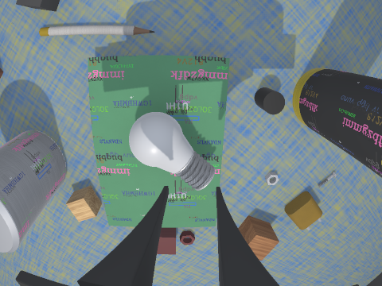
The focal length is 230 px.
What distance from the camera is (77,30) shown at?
0.567 feet

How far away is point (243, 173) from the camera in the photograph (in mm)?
241

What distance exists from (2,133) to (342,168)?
41.5 cm

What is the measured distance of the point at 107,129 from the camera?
0.650 ft

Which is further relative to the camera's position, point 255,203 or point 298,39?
point 255,203

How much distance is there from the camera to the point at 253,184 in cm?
24.7

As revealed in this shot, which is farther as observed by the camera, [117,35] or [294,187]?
[294,187]

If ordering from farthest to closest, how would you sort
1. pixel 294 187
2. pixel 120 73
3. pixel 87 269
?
pixel 87 269 > pixel 294 187 > pixel 120 73

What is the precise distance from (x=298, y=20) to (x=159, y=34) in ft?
0.431

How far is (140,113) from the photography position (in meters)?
0.195

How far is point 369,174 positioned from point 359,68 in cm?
15.3

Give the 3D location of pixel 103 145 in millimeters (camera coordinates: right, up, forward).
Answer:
(-81, -2, 203)

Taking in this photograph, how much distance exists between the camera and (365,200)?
273mm

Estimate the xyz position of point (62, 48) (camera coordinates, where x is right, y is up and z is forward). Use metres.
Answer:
(-0.123, 0.089, 0.185)

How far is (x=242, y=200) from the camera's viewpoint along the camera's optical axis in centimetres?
25.4

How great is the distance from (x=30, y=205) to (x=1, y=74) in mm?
146

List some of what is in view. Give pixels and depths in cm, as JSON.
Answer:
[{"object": "cube", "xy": [167, 241], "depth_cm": 23.5}, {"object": "block", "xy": [84, 203], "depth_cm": 21.7}, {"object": "nut", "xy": [269, 176], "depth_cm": 23.7}, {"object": "bulb", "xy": [168, 149], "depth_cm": 16.5}, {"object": "book", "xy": [174, 96], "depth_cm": 19.1}, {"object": "cap", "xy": [269, 100], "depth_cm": 18.7}]

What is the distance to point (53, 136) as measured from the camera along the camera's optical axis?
0.708 ft
